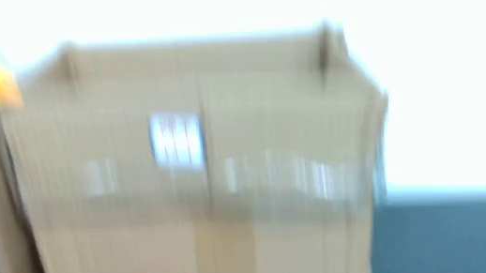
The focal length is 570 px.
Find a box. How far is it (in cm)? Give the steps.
Position in the image: (207, 165)
Endpoints: (14, 181), (372, 165)
Span in the image = sqrt((372 - 14)^2 + (181 - 165)^2) = 358 px
Physical span ≈ 27.7 cm
Distance from the camera = focal length * physical span / span in the image = 570 * 27.7 / 358 = 44.1 cm
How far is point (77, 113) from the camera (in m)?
0.418
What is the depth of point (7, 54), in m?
0.612
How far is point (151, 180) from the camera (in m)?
0.444
